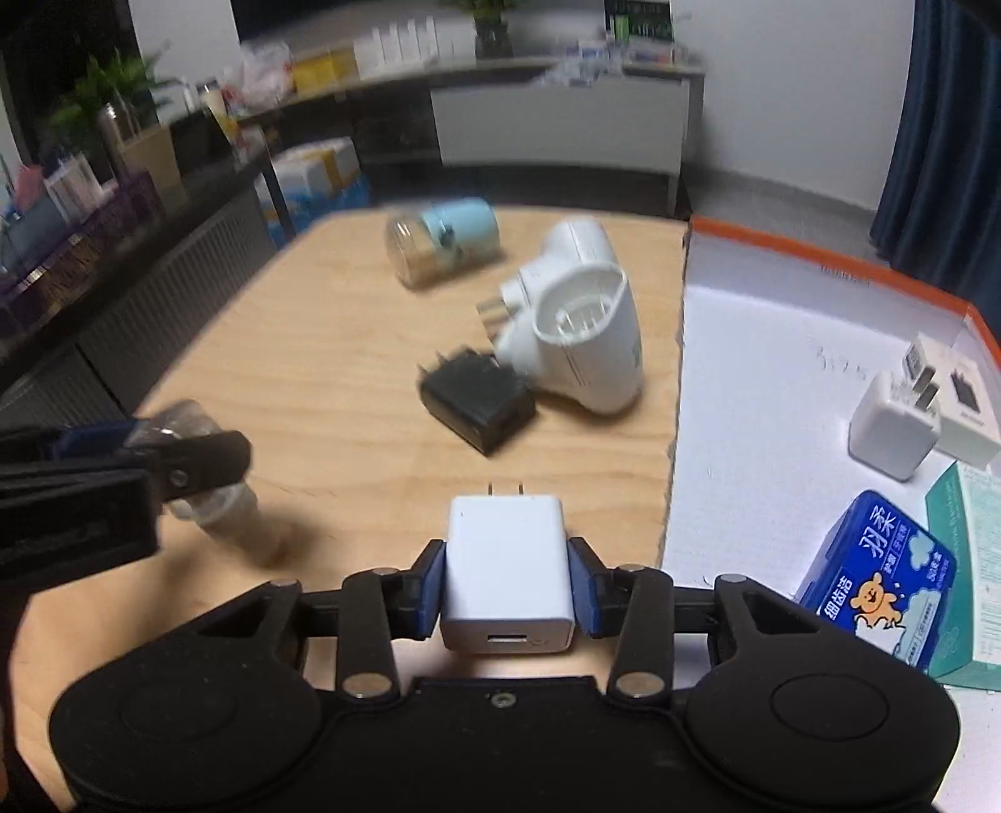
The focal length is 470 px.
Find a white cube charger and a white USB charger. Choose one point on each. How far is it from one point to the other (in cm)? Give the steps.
White cube charger: at (893, 426), depth ≈ 15.8 cm
White USB charger: at (507, 576), depth ≈ 12.6 cm
Difference in the image plane ≈ 18.2 cm
Depth difference = 15.8 - 12.6 = 3.2 cm
Distance = √(difference in the image plane² + depth difference²) = √(18.2² + 3.2²) = 18.5 cm
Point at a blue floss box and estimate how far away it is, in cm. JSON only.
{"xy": [883, 576], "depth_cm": 11.8}
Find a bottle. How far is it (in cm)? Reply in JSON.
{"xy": [226, 509], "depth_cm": 14.8}
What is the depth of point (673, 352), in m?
0.243
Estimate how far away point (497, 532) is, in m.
0.138
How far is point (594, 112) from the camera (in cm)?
84.9
